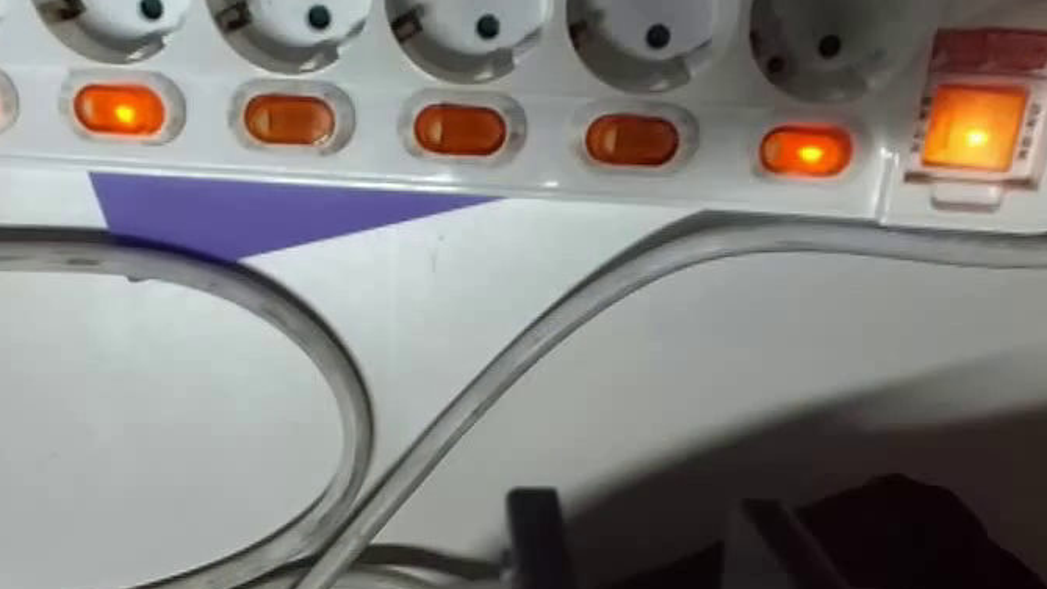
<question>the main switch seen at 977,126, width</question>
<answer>Probably around 23 mm.</answer>
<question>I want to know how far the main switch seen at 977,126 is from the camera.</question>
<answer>It's roughly 273 mm from the lens.</answer>
